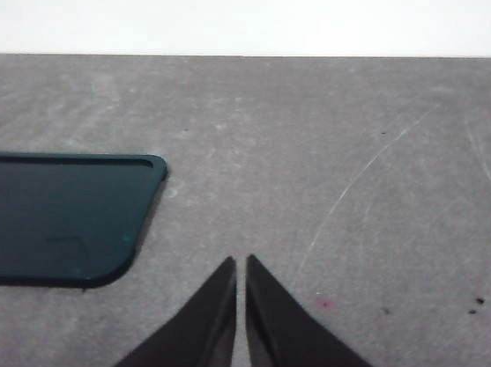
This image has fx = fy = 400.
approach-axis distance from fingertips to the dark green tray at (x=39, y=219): 7.3 inches
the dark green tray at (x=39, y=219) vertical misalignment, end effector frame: Down: 3.1 inches
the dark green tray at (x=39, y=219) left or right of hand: Left
